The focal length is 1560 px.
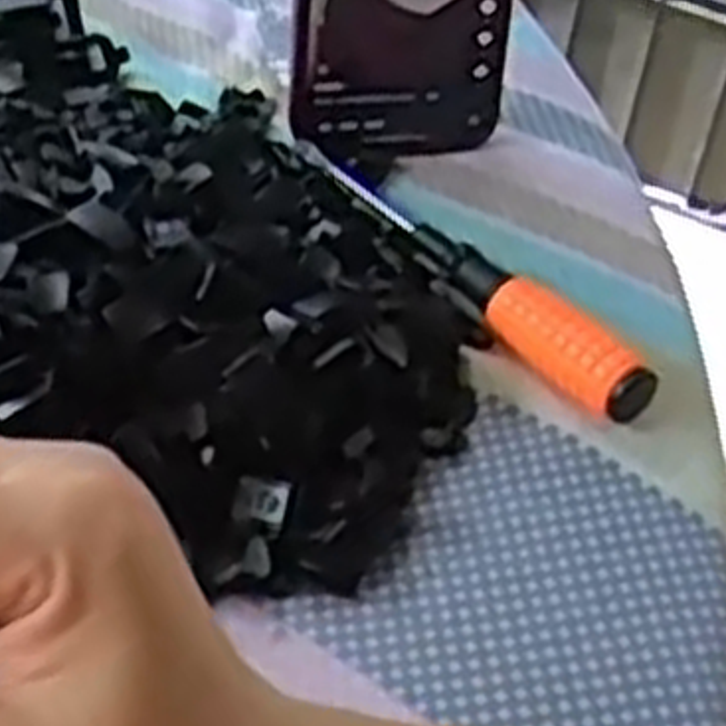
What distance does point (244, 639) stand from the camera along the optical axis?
0.39 metres

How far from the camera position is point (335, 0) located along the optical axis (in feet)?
1.76

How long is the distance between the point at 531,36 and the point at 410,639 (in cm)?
32.1

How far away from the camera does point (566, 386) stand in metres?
0.47

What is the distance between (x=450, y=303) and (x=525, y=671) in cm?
13.8

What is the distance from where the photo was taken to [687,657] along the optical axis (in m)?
0.40

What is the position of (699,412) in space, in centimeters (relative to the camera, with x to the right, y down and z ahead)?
(9.9, 1.5, 47.3)

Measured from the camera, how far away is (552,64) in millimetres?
631

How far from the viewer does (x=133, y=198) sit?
0.45 m

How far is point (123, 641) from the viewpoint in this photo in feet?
0.80

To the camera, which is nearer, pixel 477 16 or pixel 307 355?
pixel 307 355

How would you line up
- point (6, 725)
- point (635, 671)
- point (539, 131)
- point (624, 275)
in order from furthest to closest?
1. point (539, 131)
2. point (624, 275)
3. point (635, 671)
4. point (6, 725)

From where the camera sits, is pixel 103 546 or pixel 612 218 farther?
pixel 612 218

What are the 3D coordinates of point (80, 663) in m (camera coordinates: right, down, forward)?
(-0.044, 0.047, 0.242)

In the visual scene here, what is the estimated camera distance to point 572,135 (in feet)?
1.95

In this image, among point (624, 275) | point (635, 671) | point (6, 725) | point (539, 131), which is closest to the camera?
point (6, 725)

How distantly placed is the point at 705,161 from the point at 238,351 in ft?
5.40

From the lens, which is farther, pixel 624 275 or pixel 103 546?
pixel 624 275

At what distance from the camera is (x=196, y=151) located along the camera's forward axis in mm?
486

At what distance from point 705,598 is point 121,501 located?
21.7 centimetres

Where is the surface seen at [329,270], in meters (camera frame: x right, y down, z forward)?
(-0.010, -0.029, 0.477)

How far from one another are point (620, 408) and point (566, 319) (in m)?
0.03
